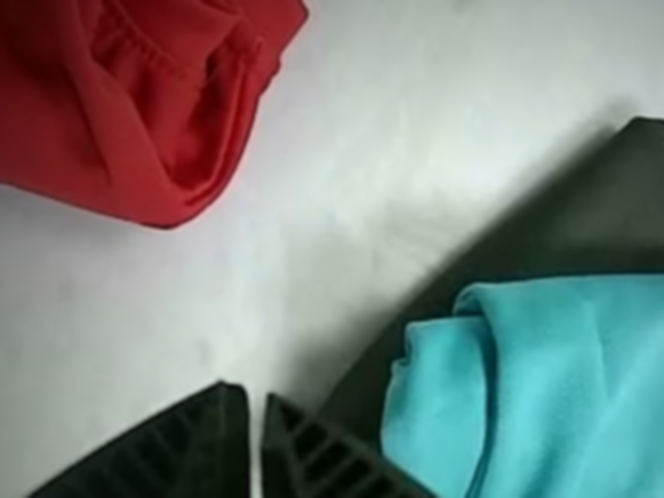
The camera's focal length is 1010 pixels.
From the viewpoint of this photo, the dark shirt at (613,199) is 28 centimeters away.
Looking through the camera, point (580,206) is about 28 centimeters away.
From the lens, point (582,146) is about 29 centimeters away.
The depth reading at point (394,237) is 28 centimeters.
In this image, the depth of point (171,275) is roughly 26 centimeters.
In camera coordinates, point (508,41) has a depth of 28 centimeters.
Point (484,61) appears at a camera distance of 28 centimeters.
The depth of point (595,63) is 29 centimeters.
